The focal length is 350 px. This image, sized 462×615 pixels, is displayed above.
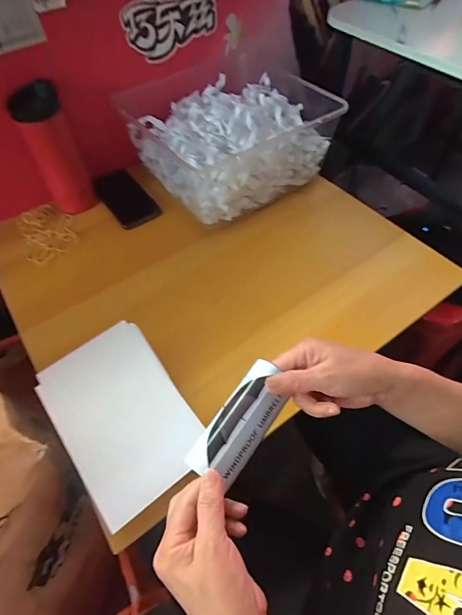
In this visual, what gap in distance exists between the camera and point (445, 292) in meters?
0.533

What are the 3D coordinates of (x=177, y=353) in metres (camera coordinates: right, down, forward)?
(-0.078, 0.066, 0.513)

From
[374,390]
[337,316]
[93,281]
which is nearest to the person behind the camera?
[374,390]

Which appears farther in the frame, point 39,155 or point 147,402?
point 39,155

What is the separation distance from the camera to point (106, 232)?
618mm

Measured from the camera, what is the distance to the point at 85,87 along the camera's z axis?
0.635m

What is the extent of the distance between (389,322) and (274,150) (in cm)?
32.4

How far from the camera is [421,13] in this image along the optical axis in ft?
2.429

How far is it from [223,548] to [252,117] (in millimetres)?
575

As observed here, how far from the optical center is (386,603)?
24.1 centimetres

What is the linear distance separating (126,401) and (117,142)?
56.8 cm

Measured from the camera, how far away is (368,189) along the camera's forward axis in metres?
1.208

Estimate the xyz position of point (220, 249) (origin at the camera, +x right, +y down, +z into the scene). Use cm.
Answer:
(-1.8, -9.6, 58.2)

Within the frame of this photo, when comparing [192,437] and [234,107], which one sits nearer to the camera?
[192,437]

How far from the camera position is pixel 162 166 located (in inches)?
23.62

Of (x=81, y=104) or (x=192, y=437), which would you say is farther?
(x=81, y=104)

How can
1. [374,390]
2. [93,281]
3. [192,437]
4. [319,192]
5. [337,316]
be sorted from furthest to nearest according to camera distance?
[319,192]
[93,281]
[337,316]
[192,437]
[374,390]

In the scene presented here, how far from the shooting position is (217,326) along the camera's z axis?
52.9 cm

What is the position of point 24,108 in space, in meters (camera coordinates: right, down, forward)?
(-0.302, -0.291, 0.519)

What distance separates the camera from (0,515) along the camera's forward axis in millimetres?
331

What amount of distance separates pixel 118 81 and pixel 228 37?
229 millimetres

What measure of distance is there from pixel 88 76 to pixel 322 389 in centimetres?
65.3

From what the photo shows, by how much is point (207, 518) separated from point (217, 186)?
1.502 ft
